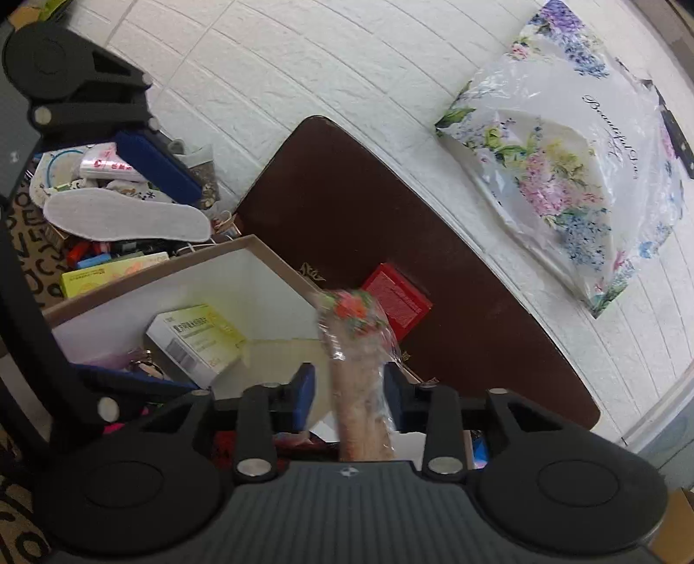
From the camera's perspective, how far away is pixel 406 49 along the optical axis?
1.236 ft

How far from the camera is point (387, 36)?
1.221 ft

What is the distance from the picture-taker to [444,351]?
498 millimetres

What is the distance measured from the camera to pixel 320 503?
0.155ft

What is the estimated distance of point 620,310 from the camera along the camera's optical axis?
45.6cm

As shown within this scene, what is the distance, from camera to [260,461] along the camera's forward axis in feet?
0.188

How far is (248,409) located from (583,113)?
0.505 metres

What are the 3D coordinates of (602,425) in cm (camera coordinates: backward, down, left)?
(-53.7, 29.5, -57.9)

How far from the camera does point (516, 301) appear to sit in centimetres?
45.5

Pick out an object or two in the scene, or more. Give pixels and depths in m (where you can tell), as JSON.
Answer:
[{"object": "white-lined cardboard box", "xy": [243, 256], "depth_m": 0.265}, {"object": "wrapped brown insole pack", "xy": [359, 390]}, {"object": "dark headboard", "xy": [347, 208], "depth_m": 0.456}, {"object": "floral plastic bag", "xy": [564, 152], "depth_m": 0.336}, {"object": "yellow-white medicine box", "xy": [195, 342], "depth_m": 0.213}, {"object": "red box", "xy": [399, 301], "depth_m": 0.437}]

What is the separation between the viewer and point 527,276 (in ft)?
1.530

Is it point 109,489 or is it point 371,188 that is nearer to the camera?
point 109,489

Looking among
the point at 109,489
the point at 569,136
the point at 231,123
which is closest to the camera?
the point at 109,489

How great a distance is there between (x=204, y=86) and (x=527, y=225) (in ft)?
1.873

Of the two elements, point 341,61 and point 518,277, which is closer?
point 341,61

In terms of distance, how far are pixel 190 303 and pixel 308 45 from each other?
43.2 cm

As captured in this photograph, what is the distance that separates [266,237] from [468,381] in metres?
0.403

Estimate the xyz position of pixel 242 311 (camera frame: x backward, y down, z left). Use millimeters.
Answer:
(-276, 12, 96)
